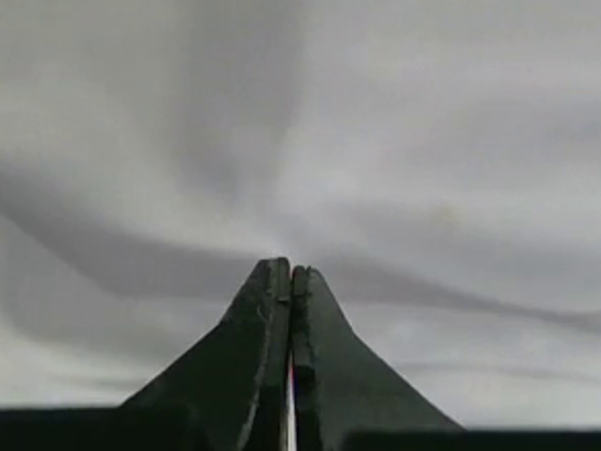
Query: Pixel x=237, y=141 — depth, in cm?
Result: Its depth is about 16.2cm.
Query: Guess how far pixel x=56, y=309 is from the lens. Measure in cm.
Result: Close to 17.7cm.
Query: Pixel x=338, y=256: less than 7.6cm from camera?
Result: nope
Query: Kindly provide the distance between pixel x=75, y=106 and the white t-shirt @ x=468, y=79. Measure in cm.
Result: Just about 7.8cm.
Query: depth check: pixel x=75, y=106 beyond pixel x=241, y=429?
Result: yep
Query: Of the two, pixel x=184, y=161 and pixel x=262, y=423, which one is farther back?
Result: That's pixel x=184, y=161.
